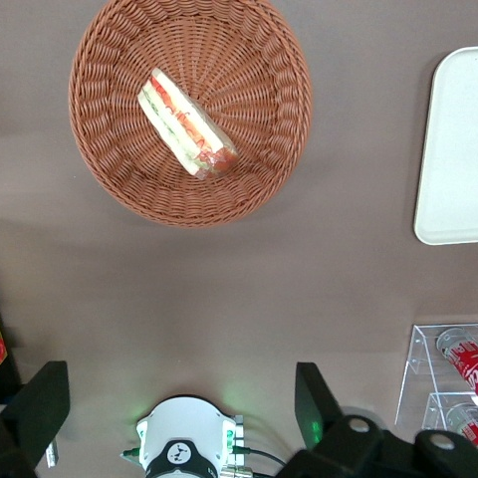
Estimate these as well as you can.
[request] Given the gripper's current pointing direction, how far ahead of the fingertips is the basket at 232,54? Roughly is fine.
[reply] 0.36 m.
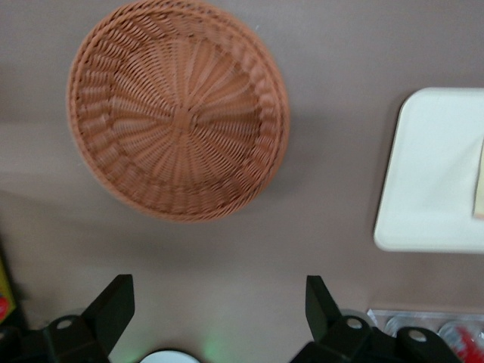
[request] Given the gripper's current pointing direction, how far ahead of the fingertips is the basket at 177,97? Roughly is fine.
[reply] 0.28 m.
